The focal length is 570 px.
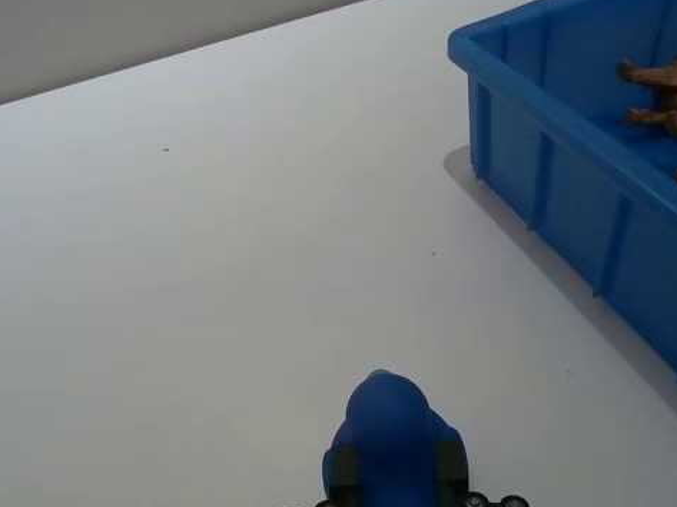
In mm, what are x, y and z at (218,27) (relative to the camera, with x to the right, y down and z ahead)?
(-97, -182, 466)

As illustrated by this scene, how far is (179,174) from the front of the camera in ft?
1.103

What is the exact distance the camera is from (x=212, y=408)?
0.222 m

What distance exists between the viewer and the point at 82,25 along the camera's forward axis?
436 mm

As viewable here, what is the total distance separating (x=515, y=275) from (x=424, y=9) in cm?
28.2

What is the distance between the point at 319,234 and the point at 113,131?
184 millimetres

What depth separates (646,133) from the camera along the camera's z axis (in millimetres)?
288

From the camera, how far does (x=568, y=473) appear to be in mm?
182

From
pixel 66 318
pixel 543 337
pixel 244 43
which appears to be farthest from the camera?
pixel 244 43

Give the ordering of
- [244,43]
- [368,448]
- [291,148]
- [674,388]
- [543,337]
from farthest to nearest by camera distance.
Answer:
[244,43] → [291,148] → [543,337] → [674,388] → [368,448]

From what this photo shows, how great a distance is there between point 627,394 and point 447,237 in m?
0.106

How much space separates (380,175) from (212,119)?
13.1 centimetres

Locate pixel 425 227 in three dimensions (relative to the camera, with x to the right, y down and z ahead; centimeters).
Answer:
(4.3, -1.3, 27.5)

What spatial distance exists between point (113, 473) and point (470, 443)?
0.131 meters

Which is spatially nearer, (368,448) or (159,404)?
(368,448)

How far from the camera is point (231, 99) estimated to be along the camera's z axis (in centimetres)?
38.8

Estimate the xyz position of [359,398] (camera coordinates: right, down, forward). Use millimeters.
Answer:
(7, 44, 171)

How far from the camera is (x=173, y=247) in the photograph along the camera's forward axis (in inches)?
11.51

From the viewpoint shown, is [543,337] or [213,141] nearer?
[543,337]

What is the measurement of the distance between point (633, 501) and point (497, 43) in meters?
0.197

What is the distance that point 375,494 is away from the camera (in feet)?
0.536

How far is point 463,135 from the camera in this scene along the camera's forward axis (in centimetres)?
32.3

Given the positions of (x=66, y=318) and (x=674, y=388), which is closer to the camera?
(x=674, y=388)
